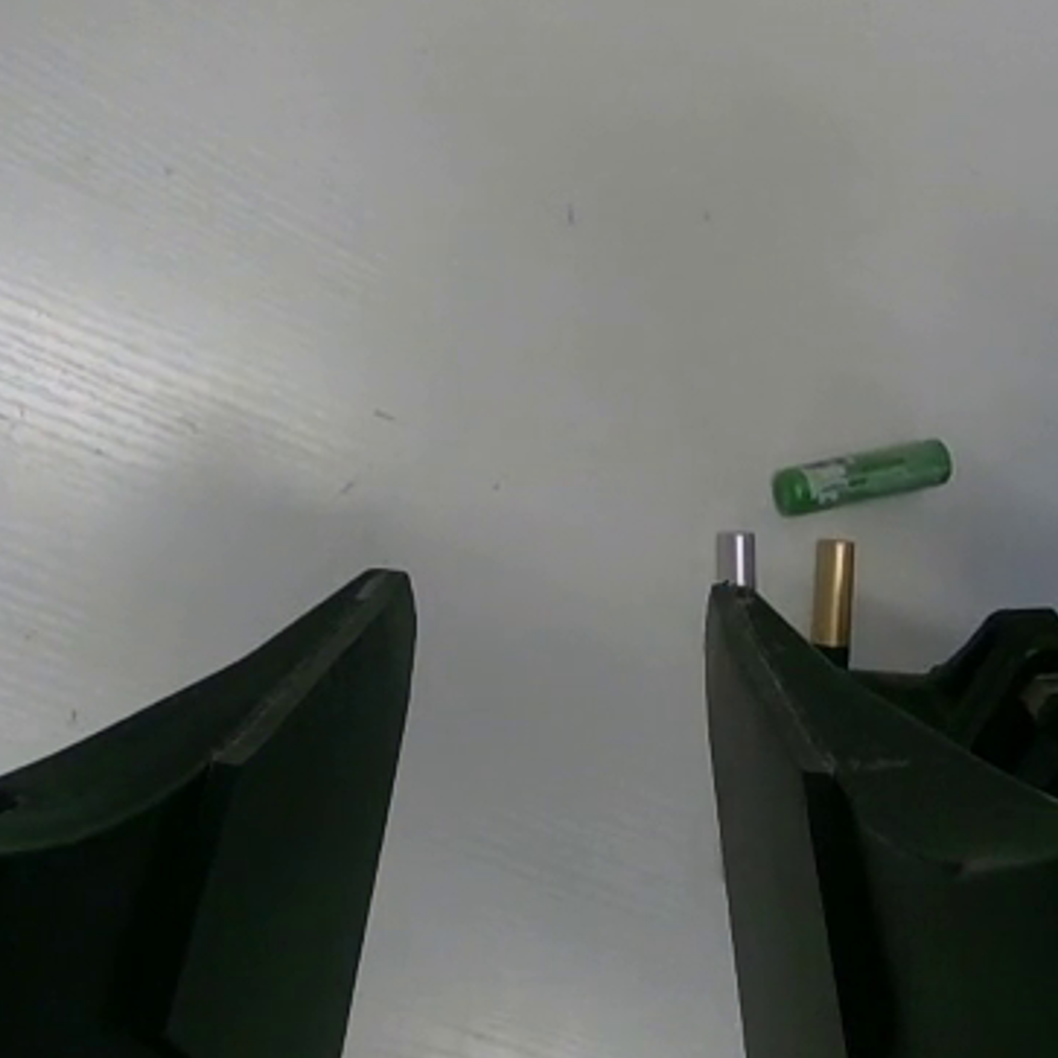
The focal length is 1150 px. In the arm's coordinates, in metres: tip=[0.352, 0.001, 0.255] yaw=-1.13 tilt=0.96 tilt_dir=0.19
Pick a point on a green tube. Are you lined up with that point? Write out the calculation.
Green tube: at (919, 464)
Spot straight below the gripper: (329, 547)
Error right in the image ≈ 0.215 m
Error up in the image ≈ 0.032 m
Image right, in the arm's axes = (cos(yaw), sin(yaw)) = (cos(-1.13), sin(-1.13)) = (0.427, -0.904)
Image up, in the arm's axes = (-sin(yaw), cos(yaw)) = (0.904, 0.427)
Move = error right * image right + error up * image up = 0.215 * (0.427, -0.904) + 0.032 * (0.904, 0.427) = (0.121, -0.181) m
Target = tip + move = (0.352, 0.001) + (0.121, -0.181) = (0.473, -0.180) m
Length of the move = sqrt(0.121^2 + (-0.181)^2) = 0.218 m
Lined up (within 0.02 m)? 0.218 >= 0.02, so no
